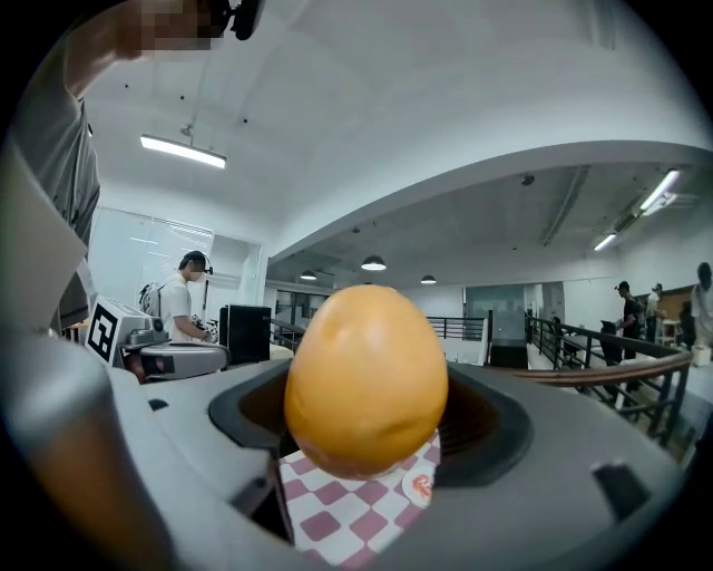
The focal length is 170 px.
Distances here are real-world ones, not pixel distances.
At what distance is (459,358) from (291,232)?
6628 mm

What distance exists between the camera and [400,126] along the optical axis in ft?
4.007

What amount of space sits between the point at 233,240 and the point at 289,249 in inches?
53.36

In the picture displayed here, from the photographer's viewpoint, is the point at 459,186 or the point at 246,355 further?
the point at 246,355

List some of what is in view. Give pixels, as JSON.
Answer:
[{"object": "orange", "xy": [367, 379]}]

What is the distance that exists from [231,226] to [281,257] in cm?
112.0

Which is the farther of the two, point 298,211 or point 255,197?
point 255,197

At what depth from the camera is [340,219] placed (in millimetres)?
1630

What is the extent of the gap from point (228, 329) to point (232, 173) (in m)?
3.013

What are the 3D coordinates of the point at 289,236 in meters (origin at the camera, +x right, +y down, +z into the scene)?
(-1.152, -0.722, 2.547)

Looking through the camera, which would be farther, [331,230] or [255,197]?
[255,197]

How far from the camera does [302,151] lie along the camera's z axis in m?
2.314

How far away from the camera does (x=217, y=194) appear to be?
7.724 feet

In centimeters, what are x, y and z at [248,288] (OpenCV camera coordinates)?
(-225.0, 13.4, 303.1)

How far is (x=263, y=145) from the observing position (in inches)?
82.16

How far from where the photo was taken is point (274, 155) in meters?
2.323

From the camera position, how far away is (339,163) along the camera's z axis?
1.857 metres

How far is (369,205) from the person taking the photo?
1.381 meters
